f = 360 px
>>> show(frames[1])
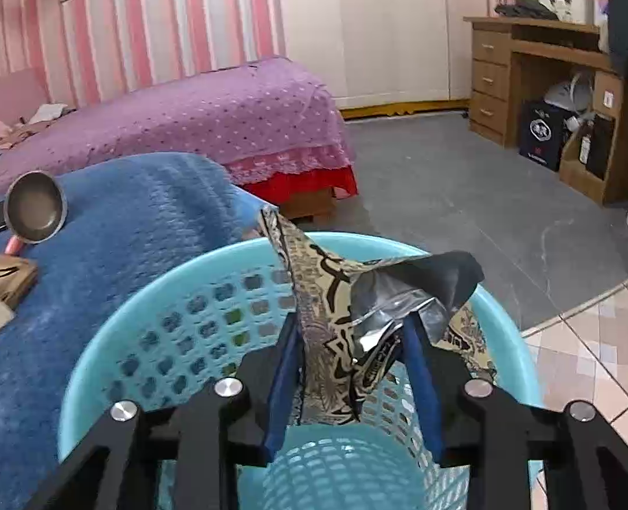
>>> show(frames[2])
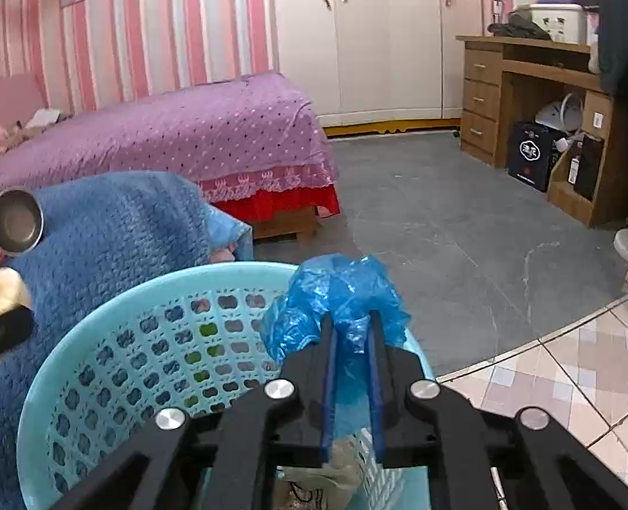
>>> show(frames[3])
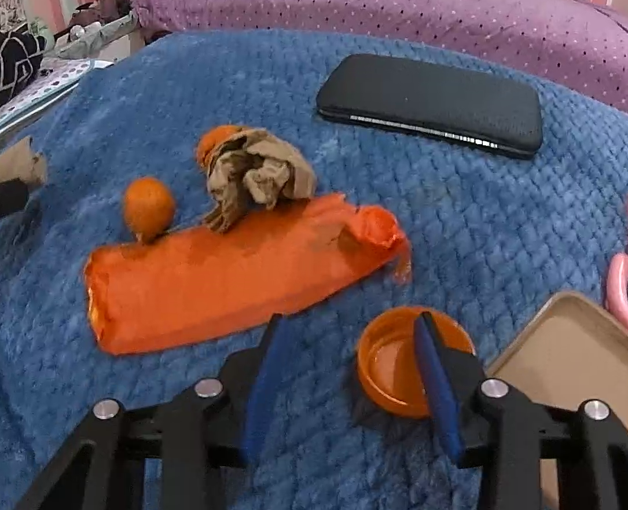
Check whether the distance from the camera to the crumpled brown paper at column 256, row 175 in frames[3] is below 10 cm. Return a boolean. false
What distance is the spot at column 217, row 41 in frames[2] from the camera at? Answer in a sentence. The spot at column 217, row 41 in frames[2] sits 244.3 cm from the camera.
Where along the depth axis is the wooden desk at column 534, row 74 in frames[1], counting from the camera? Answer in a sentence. Seen from the camera, the wooden desk at column 534, row 74 in frames[1] lies at a depth of 143.0 cm.
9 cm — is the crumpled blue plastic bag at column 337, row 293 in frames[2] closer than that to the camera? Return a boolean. false
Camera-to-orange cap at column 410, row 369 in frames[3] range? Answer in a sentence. Seen from the camera, the orange cap at column 410, row 369 in frames[3] lies at a depth of 11.3 cm.
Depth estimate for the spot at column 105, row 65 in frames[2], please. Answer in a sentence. Looking through the camera, the spot at column 105, row 65 in frames[2] is about 233.3 cm away.
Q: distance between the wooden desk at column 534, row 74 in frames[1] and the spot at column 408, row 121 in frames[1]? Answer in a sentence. The segment joining the wooden desk at column 534, row 74 in frames[1] and the spot at column 408, row 121 in frames[1] has a length of 95.5 cm.
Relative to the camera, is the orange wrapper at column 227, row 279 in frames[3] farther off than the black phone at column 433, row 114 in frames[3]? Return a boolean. false
